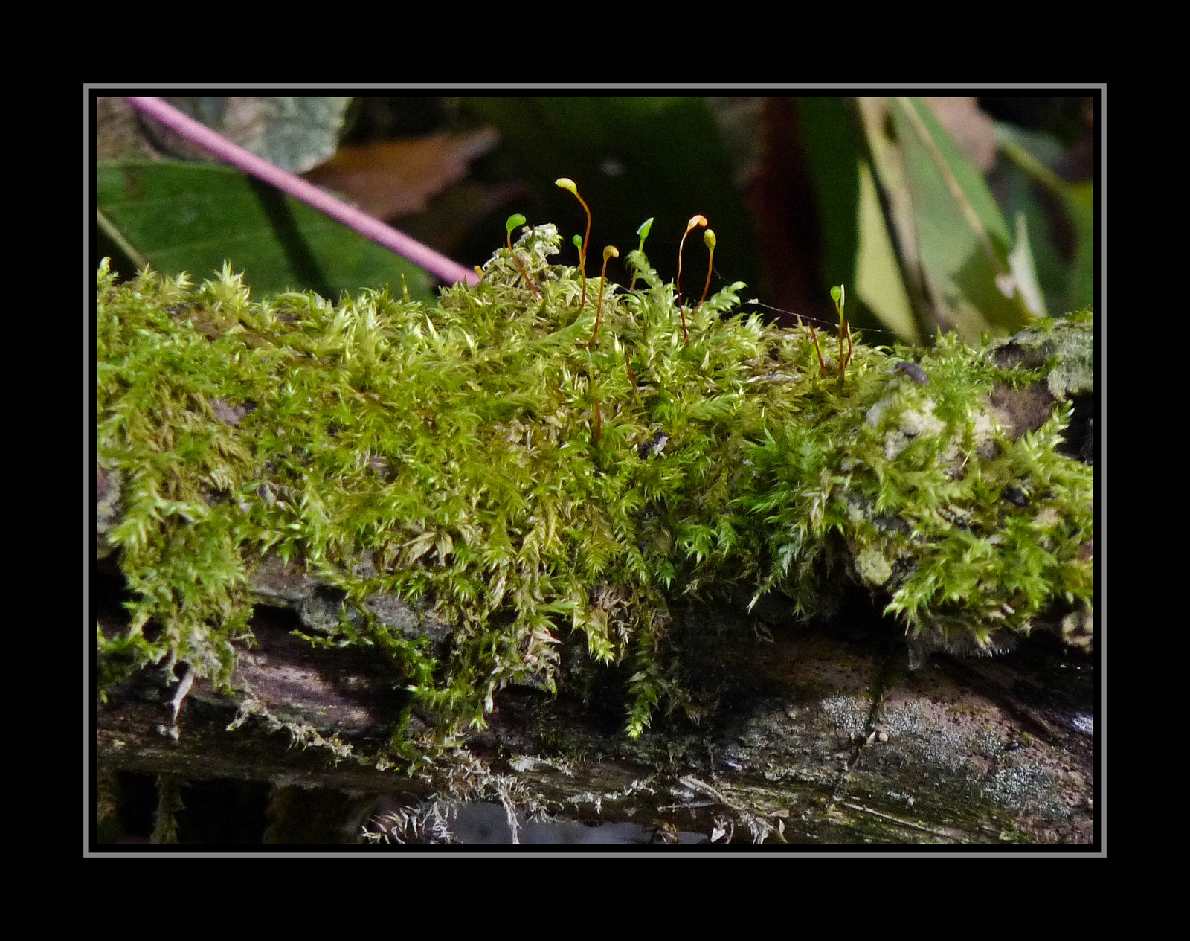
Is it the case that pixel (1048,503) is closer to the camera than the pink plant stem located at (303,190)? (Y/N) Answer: Y.
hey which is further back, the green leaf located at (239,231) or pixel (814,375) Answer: green leaf located at (239,231)
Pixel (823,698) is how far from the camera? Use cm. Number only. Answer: 8.6
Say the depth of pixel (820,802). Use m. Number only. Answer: 0.091
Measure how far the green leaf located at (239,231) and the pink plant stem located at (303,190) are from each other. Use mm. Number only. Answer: 15
